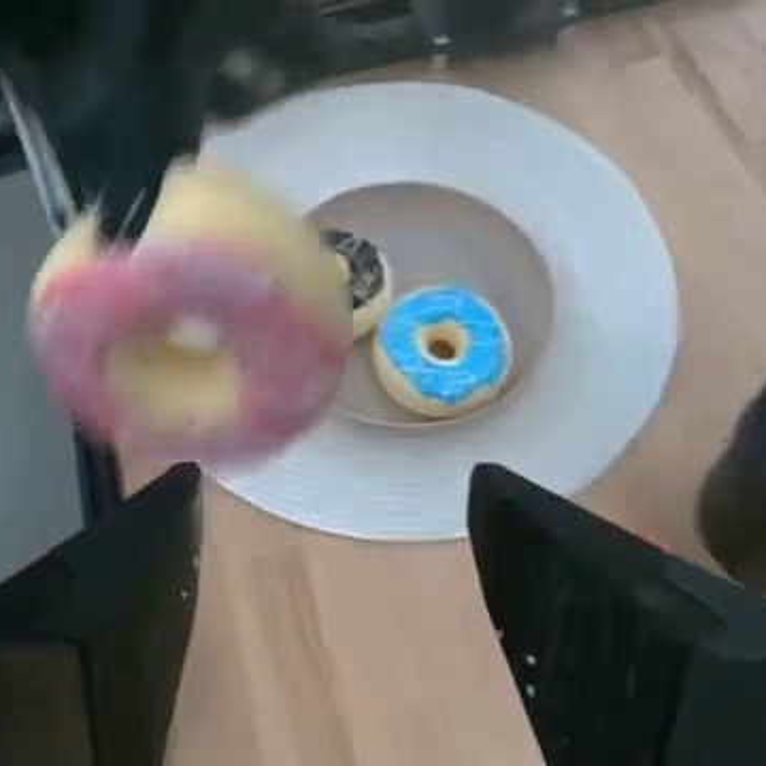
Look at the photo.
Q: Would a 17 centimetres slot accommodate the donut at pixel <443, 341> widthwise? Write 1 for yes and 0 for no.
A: 1
